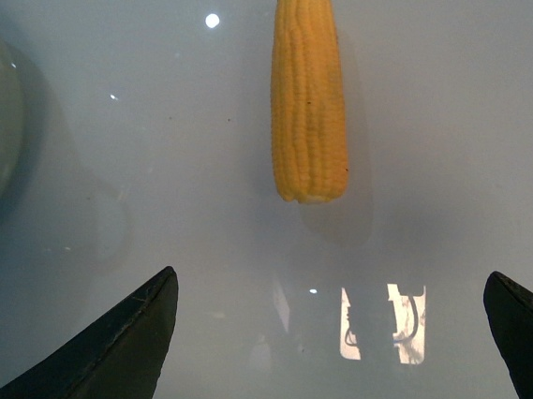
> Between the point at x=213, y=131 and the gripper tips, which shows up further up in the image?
The point at x=213, y=131.
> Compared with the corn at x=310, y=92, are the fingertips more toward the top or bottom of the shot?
Bottom.
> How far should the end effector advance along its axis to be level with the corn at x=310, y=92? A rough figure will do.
Roughly 15 centimeters.
